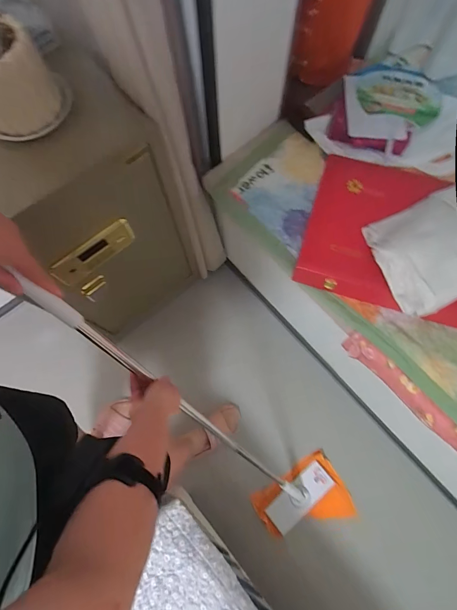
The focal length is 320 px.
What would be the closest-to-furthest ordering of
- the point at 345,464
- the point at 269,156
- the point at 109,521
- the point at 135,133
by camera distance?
the point at 109,521 < the point at 135,133 < the point at 269,156 < the point at 345,464

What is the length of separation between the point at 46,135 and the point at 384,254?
719 millimetres

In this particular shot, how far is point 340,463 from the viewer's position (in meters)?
1.295

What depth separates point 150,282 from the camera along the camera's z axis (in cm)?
136.1

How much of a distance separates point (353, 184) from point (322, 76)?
1.492 feet

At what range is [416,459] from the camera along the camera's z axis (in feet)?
3.813

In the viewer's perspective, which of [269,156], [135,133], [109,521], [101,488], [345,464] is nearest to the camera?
[109,521]

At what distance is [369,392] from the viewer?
1.267 meters

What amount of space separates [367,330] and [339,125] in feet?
1.724

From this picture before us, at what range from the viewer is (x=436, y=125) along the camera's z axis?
82.0 centimetres

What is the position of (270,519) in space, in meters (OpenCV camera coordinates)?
(0.139, 0.711, 1.070)

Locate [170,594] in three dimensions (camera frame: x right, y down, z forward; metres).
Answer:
(-0.116, 0.575, 0.640)

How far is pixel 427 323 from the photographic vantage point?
0.715 m

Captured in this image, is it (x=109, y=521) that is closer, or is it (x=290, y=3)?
(x=109, y=521)

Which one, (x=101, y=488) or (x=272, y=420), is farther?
(x=272, y=420)

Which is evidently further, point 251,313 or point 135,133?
point 251,313

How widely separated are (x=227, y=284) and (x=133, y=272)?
394 millimetres

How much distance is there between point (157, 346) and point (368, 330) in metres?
0.957

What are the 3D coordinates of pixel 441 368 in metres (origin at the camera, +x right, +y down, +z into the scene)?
(0.454, 0.134, 0.686)

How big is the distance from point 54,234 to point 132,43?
49.3 cm

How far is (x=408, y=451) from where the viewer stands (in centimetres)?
118.8

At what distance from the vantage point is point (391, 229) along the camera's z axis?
27.12 inches

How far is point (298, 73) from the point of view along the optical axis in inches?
37.01
